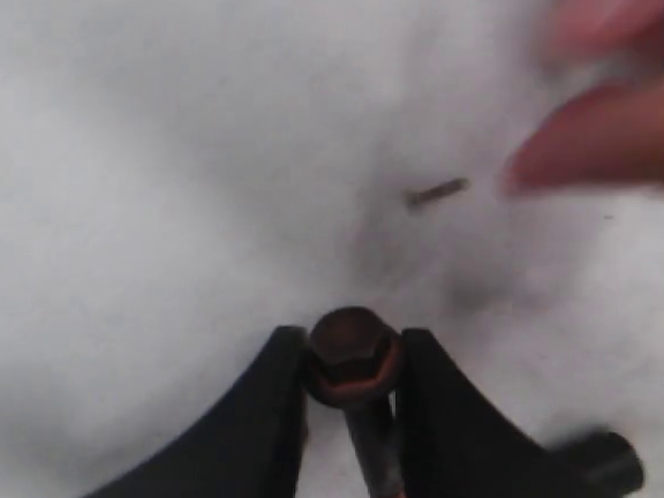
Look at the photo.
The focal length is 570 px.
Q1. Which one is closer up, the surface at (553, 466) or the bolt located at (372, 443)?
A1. the surface at (553, 466)

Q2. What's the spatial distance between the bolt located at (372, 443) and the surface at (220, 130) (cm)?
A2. 7.0cm or so.

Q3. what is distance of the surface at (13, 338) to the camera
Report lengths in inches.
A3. That's 4.9in.

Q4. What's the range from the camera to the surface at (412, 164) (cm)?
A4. Estimated at 13.5cm.

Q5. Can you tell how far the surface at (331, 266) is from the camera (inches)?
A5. It's roughly 5.5in from the lens.

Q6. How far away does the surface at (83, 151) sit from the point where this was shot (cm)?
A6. Approximately 11.6cm.

